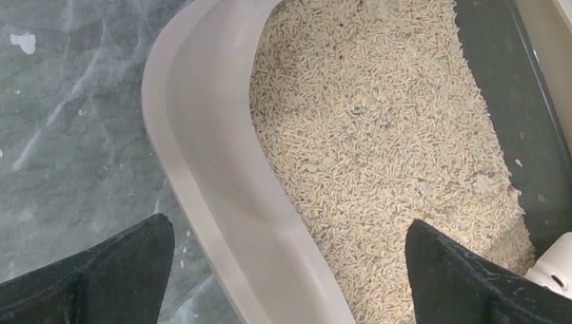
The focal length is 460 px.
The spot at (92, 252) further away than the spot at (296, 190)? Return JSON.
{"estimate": false}

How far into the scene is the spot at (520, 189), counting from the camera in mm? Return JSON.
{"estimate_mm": 389}

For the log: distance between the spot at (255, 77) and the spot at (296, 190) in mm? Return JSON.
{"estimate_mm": 78}

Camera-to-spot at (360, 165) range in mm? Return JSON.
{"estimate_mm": 329}

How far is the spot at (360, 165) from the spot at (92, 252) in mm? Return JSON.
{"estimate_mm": 244}

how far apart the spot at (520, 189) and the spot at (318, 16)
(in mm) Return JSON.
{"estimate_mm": 237}

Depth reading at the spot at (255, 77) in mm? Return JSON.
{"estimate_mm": 287}

